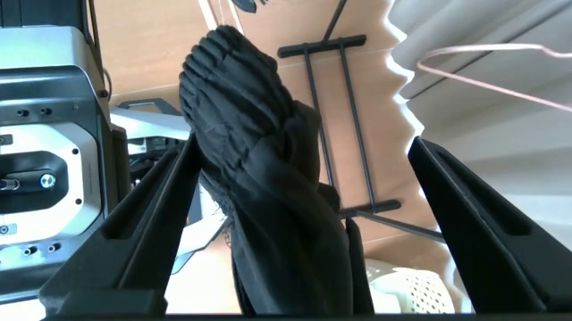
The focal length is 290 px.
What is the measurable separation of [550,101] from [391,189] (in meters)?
0.649

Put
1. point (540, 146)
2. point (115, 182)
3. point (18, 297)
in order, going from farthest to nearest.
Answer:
point (540, 146) → point (115, 182) → point (18, 297)

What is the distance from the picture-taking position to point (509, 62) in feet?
2.754

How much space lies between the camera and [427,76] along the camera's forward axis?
118.4cm

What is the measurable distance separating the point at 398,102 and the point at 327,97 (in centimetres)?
33.2

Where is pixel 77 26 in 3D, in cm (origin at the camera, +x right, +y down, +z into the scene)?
(-26.8, -17.7, 37.0)

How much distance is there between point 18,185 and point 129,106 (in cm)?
75.0

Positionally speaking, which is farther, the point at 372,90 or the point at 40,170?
the point at 372,90

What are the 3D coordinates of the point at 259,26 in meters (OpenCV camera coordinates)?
(-0.109, -0.621, 1.314)

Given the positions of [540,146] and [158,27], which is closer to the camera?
[540,146]

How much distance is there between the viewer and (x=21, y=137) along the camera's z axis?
1.152ft

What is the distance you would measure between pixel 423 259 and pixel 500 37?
91.9 cm

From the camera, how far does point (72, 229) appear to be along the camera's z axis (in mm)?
356

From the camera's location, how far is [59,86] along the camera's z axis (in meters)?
0.369

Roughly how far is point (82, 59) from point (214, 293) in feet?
3.650

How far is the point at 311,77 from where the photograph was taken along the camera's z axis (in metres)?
1.305

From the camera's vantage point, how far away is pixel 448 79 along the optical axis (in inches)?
43.26

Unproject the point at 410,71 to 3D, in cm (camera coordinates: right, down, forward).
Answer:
(59.8, -42.3, 134.3)

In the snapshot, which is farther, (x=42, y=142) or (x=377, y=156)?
(x=377, y=156)

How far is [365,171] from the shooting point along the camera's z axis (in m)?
1.289

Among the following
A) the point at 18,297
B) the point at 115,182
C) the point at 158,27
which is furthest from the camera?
the point at 158,27

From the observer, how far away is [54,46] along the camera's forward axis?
1.167ft

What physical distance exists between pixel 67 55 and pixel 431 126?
1.344 meters
